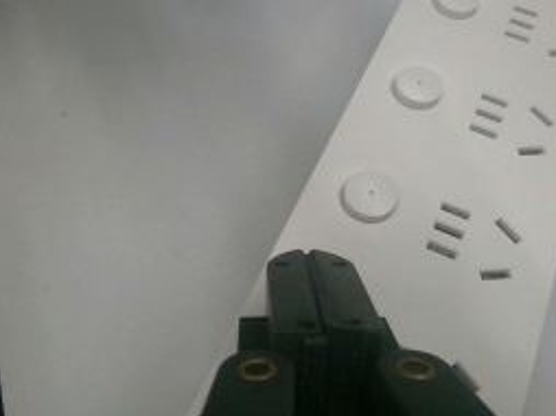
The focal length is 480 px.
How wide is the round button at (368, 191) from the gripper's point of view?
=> Approximately 1.5 centimetres
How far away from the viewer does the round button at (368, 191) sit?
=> Approximately 12.7 centimetres
